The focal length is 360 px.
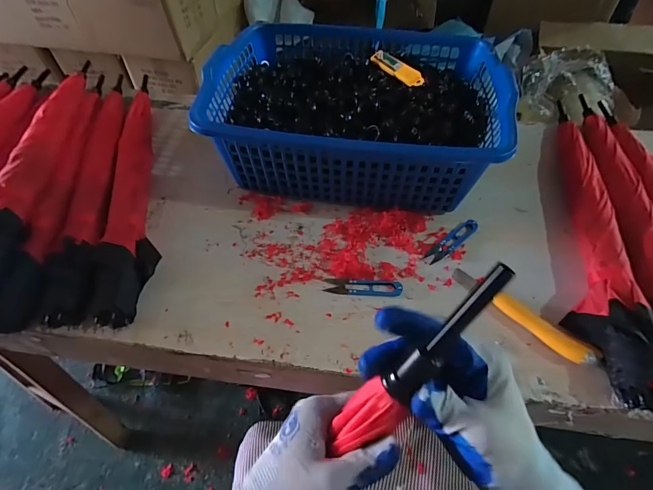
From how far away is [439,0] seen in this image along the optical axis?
5.578ft

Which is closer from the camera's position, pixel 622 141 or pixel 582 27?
pixel 622 141

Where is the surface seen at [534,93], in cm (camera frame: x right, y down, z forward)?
(69.8, -51.1, 121.4)

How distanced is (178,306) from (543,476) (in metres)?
0.459

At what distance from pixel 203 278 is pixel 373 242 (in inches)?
10.75

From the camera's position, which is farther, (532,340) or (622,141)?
(622,141)

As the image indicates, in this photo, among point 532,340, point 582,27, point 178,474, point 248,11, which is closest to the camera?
point 532,340

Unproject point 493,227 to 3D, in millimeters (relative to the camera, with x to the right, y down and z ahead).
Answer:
(280, -29, 606)

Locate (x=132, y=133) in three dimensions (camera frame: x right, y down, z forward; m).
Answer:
(-0.376, -0.215, 0.698)

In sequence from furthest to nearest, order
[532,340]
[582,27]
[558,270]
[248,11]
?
[582,27], [248,11], [558,270], [532,340]

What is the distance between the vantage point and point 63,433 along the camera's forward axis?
107.3cm

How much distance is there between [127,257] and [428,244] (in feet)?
1.495

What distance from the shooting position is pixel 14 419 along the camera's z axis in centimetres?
107.8

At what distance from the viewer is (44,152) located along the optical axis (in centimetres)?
60.2

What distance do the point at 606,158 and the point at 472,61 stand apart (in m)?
0.301

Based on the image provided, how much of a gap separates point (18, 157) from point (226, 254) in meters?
0.370

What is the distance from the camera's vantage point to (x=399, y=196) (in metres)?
0.586

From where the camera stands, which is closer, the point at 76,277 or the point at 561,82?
the point at 76,277

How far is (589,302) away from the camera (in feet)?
1.631

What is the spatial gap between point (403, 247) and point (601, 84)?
1123 mm

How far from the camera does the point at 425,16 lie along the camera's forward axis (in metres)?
1.445

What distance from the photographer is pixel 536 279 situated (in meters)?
0.546

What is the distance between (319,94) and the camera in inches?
23.69
